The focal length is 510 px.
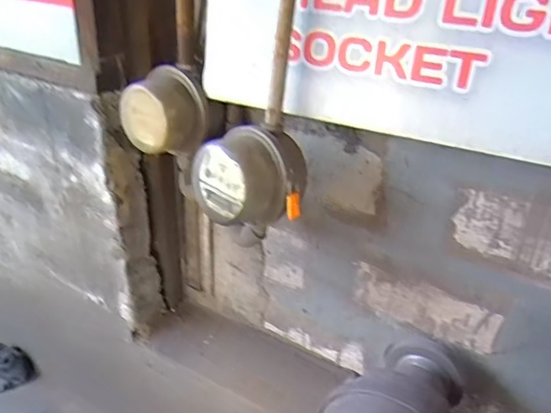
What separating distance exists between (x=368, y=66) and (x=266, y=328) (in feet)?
2.357

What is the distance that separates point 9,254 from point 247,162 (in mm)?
959

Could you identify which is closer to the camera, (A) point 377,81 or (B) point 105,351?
(A) point 377,81

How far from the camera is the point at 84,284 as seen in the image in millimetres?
1300

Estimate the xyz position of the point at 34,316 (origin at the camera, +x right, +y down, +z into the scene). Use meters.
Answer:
(-0.719, 0.329, 1.515)

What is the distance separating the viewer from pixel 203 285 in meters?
1.308

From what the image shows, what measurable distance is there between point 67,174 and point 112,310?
14.21 inches

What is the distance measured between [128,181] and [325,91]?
0.500 meters

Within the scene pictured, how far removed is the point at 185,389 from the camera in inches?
49.28

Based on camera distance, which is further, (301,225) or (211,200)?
(301,225)

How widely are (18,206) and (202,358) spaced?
2.013ft

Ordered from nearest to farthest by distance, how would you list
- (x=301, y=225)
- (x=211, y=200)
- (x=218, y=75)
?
(x=211, y=200) → (x=218, y=75) → (x=301, y=225)

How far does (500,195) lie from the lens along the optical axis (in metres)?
0.857

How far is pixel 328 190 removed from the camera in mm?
1025

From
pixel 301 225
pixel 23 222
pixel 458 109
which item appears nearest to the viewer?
pixel 458 109

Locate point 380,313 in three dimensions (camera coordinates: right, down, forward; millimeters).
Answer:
(223, 228, 1083)

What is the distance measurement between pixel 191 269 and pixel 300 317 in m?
0.312

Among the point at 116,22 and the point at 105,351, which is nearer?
the point at 116,22

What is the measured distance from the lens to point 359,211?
101.1 cm

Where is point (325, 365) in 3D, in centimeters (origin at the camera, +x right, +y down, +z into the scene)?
(11.7, 37.3, 119.1)

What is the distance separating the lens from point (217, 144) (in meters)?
0.826

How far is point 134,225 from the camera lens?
116.7 cm

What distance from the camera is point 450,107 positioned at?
77.0 cm
